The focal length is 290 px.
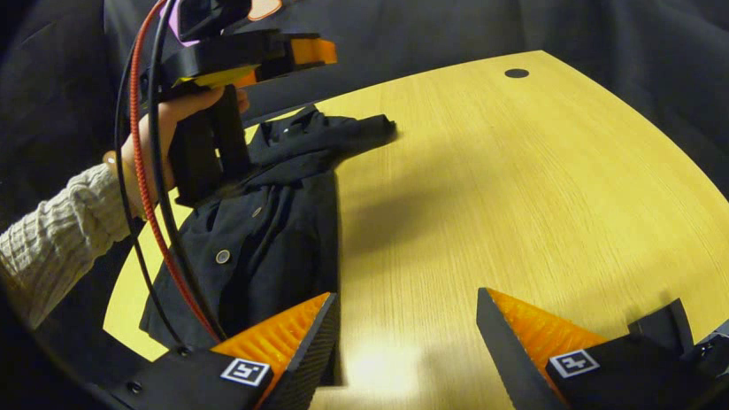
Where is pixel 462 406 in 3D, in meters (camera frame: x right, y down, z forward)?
(0.067, 0.176, 0.161)

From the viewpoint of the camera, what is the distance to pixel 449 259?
265mm

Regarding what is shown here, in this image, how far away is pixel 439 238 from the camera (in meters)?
0.29

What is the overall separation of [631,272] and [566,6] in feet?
2.48

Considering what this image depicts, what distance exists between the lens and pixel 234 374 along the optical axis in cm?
6.8

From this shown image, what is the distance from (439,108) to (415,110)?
4.7 cm

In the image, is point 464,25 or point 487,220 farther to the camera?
point 464,25

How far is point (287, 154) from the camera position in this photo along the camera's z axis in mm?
441

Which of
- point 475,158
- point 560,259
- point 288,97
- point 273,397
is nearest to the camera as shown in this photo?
point 273,397

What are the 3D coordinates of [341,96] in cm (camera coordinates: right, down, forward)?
(-6.3, -31.3, 70.1)

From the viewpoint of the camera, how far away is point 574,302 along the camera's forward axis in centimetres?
18.4

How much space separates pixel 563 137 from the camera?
0.32 m

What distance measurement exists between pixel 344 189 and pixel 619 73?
861 mm

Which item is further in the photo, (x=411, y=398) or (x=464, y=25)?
(x=464, y=25)

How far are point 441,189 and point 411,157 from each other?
0.09m

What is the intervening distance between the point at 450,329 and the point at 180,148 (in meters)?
0.26

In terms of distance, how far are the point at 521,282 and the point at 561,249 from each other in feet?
0.18

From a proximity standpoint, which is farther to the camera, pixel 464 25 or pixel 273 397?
pixel 464 25

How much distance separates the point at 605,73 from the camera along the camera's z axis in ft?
1.79

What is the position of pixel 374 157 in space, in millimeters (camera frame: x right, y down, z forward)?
(15, -82, 435)

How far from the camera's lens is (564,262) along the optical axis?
0.21m

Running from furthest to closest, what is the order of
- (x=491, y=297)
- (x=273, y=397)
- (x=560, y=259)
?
(x=560, y=259) → (x=491, y=297) → (x=273, y=397)

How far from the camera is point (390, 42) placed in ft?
2.20
